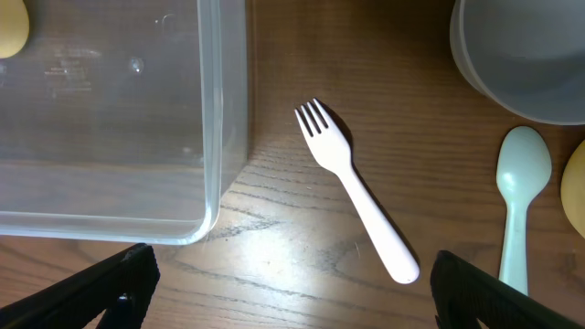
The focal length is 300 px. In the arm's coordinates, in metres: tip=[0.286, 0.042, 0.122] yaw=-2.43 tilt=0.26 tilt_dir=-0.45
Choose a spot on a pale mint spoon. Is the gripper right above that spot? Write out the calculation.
Pale mint spoon: at (525, 165)
Going straight down, the gripper lands at: (309, 176)
Error right in the picture ≈ 0.146 m
Error up in the picture ≈ 0.013 m
Picture right, in the arm's axes = (cos(yaw), sin(yaw)) = (cos(-2.43), sin(-2.43)) = (-0.757, -0.653)
Picture up, in the arm's axes = (-sin(yaw), cos(yaw)) = (0.653, -0.757)
Move = error right × picture right + error up × picture up = 0.146 × (-0.757, -0.653) + 0.013 × (0.653, -0.757) = (-0.102, -0.105) m
Goal = tip + move = (0.286, 0.042) + (-0.102, -0.105) = (0.184, -0.063) m
Distance to move = √((-0.102)² + (-0.105)²) = 0.146 m
Lined up (within 0.02 m)? 0.146 ≥ 0.02, so no
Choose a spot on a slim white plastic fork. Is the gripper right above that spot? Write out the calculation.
Slim white plastic fork: at (327, 143)
Going straight down, the gripper lands at: (309, 176)
Error right in the picture ≈ 0.012 m
Error up in the picture ≈ 0.026 m
Picture right, in the arm's axes = (cos(yaw), sin(yaw)) = (cos(-2.43), sin(-2.43)) = (-0.757, -0.653)
Picture up, in the arm's axes = (-sin(yaw), cos(yaw)) = (0.653, -0.757)
Move = error right × picture right + error up × picture up = 0.012 × (-0.757, -0.653) + 0.026 × (0.653, -0.757) = (0.008, -0.028) m
Goal = tip + move = (0.286, 0.042) + (0.008, -0.028) = (0.294, 0.014) m
Distance to move = √(0.008² + (-0.028)²) = 0.029 m
Lined up (within 0.02 m)? 0.029 ≥ 0.02, so no
